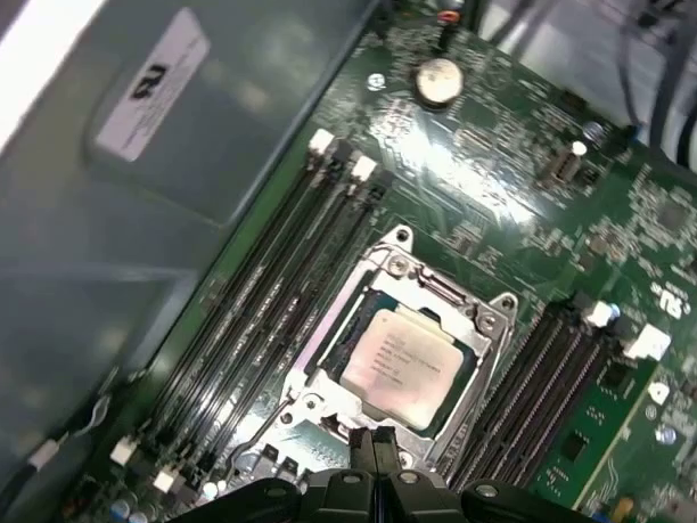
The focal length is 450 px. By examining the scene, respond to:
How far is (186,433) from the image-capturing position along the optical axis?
0.629ft

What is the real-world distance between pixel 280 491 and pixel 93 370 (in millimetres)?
92

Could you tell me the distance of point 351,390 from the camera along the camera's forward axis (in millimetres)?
190

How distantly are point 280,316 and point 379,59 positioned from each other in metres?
0.123

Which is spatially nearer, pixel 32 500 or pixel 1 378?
pixel 1 378

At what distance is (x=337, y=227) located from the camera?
0.649ft

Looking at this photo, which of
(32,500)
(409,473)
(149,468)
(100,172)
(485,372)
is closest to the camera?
(100,172)

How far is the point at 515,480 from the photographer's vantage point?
19.6 centimetres

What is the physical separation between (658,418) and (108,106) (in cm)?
24.3

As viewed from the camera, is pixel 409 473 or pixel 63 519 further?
pixel 63 519

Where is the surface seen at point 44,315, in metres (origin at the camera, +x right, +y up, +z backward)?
(-0.069, -0.012, -0.101)

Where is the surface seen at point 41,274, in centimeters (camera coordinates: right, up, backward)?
(-6.3, -0.3, -9.1)

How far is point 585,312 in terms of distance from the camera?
0.621 feet

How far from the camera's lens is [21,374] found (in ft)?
0.355

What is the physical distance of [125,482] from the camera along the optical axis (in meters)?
0.193

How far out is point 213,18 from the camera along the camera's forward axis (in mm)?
92

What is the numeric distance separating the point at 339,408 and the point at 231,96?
0.432 feet
